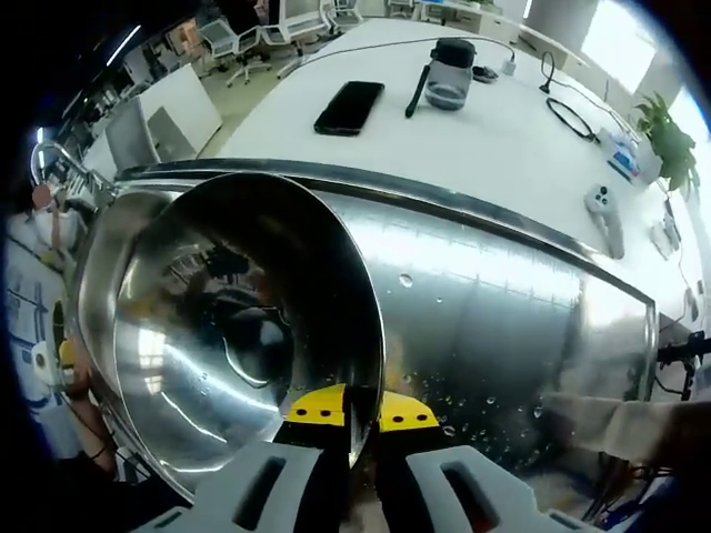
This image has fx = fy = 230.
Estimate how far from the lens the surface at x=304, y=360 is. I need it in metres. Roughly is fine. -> 0.14
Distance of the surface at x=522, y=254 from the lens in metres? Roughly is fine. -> 0.18
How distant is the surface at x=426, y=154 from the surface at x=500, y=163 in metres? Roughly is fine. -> 0.11
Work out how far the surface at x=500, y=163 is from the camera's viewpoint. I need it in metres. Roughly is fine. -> 0.27
